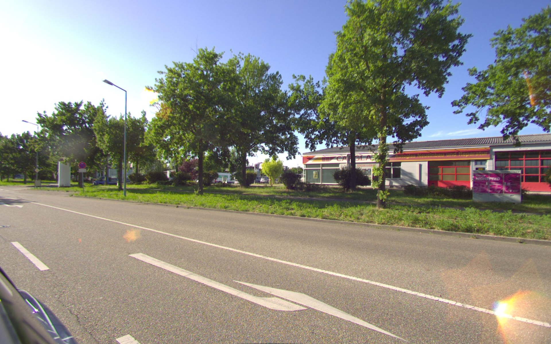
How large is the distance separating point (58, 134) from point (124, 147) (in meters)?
11.0

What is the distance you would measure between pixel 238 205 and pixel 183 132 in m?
7.37

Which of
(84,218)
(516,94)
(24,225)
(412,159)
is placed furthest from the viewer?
(412,159)

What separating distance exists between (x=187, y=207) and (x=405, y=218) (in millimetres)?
11019

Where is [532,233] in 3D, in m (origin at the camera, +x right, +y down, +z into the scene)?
(7.14, 1.66, 7.82)

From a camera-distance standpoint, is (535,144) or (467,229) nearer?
(467,229)

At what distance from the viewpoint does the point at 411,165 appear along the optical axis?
29170 mm

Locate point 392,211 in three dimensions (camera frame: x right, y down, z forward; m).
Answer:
(4.42, 1.41, 10.40)

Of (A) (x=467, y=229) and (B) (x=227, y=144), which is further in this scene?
(B) (x=227, y=144)

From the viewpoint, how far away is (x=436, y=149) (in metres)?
27.5

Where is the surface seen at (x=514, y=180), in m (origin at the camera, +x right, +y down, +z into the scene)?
(12.23, 0.47, 14.36)

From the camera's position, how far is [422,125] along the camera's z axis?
60.6ft

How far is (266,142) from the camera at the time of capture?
93.9ft

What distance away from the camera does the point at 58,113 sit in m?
35.9

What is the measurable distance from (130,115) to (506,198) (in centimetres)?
2891

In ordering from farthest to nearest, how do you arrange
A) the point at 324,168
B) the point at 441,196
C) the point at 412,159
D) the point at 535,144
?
the point at 324,168, the point at 412,159, the point at 535,144, the point at 441,196

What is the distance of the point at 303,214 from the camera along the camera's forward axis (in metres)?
11.8

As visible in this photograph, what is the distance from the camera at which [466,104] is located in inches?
709

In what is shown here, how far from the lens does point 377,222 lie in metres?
9.99

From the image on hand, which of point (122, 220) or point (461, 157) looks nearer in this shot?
point (122, 220)

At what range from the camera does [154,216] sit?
39.4 feet

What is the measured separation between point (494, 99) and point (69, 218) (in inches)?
799

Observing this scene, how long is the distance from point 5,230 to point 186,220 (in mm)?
5177
